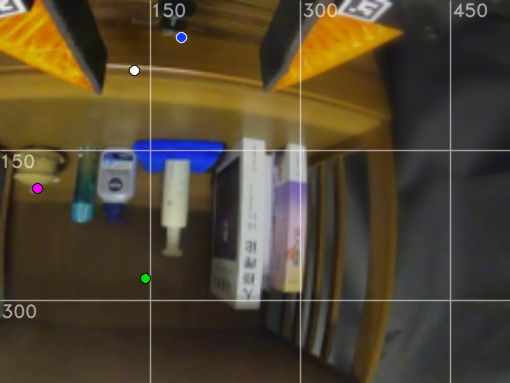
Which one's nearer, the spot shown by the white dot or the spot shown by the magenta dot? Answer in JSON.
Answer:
{"result": "spot shown by the white dot"}
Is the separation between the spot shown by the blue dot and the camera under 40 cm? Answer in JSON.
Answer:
{"result": true}
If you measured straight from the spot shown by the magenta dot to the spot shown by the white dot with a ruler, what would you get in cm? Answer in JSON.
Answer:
{"result_cm": 33.7}
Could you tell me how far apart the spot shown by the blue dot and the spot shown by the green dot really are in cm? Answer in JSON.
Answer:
{"result_cm": 48.7}
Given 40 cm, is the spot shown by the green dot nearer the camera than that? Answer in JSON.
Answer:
{"result": false}
